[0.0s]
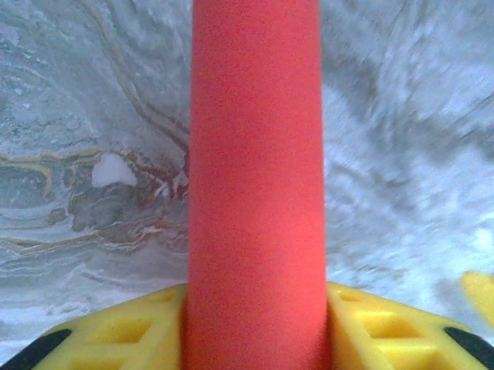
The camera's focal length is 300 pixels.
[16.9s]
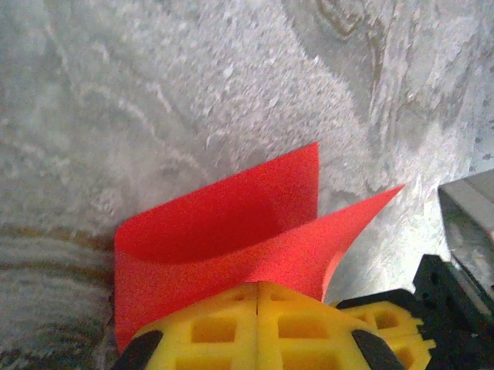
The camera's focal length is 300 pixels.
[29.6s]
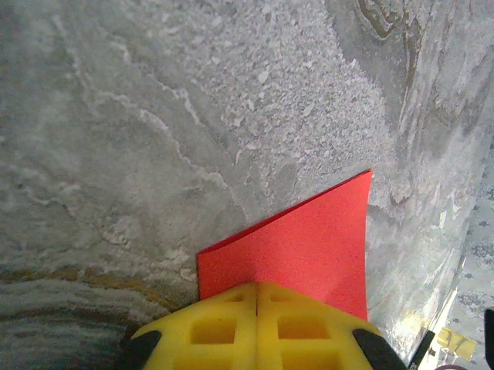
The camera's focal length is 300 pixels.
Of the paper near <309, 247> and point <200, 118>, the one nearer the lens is point <200, 118>.
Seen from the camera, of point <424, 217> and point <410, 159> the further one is point <424, 217>.
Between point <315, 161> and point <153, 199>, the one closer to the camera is point <153, 199>.
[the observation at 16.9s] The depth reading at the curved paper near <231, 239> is 4.1 inches.
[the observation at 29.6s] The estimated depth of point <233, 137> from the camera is 2.9 inches.
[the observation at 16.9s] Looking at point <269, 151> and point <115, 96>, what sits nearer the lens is point <115, 96>.
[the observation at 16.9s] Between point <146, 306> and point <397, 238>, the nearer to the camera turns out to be point <146, 306>.
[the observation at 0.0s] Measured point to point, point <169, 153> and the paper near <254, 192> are 4.4 inches apart.
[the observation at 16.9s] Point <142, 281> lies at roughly 3.2 inches from the camera.
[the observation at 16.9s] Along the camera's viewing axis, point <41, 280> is 2.5 inches out.
